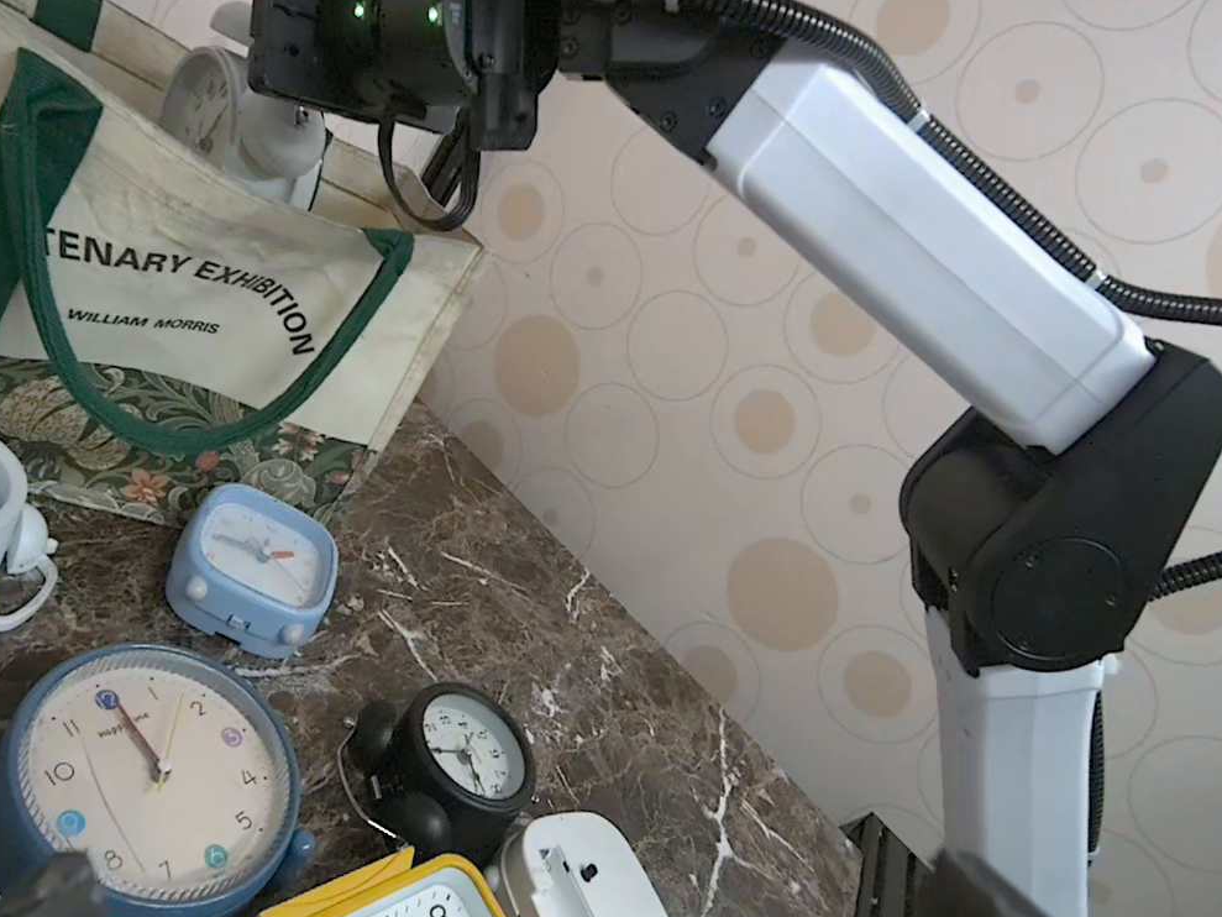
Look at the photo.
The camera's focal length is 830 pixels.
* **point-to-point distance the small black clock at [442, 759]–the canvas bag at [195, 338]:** 0.255 m
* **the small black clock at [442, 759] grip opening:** 0.097 m
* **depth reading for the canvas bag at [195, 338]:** 0.458 m
